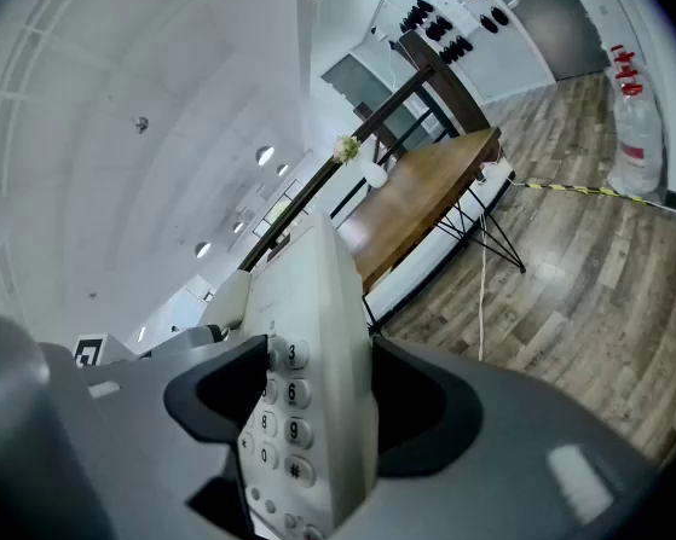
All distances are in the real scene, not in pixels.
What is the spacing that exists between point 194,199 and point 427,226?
5.96 m

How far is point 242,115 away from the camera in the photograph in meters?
3.26

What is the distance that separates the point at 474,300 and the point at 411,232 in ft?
3.19

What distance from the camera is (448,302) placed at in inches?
50.87

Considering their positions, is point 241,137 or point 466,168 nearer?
point 466,168

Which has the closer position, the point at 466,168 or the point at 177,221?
the point at 466,168

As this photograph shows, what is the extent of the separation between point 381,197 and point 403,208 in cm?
30.4

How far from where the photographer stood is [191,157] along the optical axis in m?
3.11

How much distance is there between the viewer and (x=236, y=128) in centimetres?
340.7

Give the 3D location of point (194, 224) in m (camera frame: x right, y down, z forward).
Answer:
(-4.480, -1.366, 4.601)

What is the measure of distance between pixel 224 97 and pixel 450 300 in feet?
16.31

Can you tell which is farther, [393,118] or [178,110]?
[393,118]

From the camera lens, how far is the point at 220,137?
132.28 inches

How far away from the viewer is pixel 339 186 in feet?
8.57

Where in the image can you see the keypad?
[279,414]

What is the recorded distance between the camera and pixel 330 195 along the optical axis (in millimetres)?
2635

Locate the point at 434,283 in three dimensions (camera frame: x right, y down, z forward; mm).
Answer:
(823, 122, 1483)

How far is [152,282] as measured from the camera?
4394 mm
